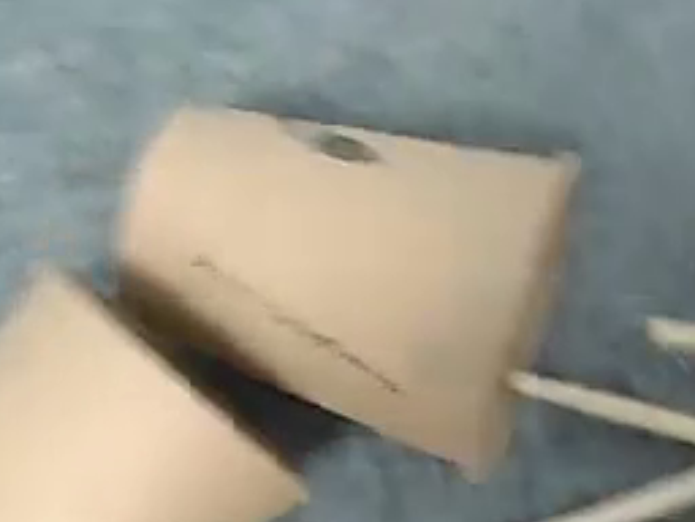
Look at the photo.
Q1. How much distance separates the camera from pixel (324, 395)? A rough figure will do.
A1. It's roughly 25cm from the lens.

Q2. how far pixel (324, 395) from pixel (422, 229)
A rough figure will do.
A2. Somewhere around 4cm.

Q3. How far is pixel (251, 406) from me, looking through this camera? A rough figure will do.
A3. Approximately 29cm.

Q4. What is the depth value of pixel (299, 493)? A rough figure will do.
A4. I'd say 24cm.

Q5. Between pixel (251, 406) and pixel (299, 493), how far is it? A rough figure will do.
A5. It comes to 5cm.

